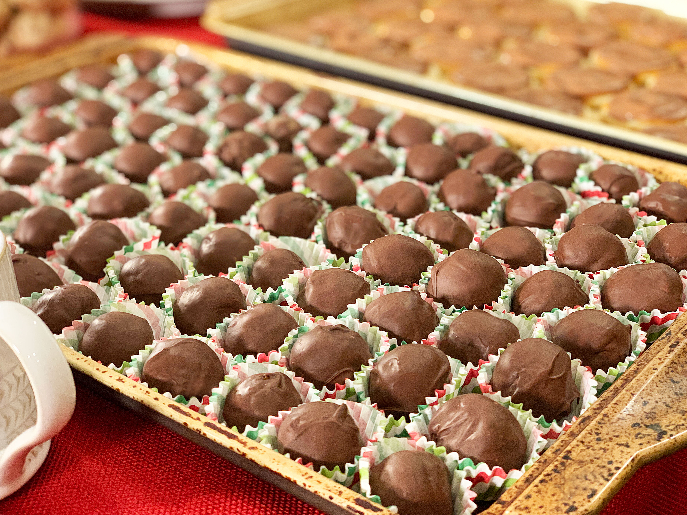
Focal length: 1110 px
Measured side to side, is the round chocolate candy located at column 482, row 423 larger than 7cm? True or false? False.
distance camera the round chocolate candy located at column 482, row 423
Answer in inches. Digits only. 14.1
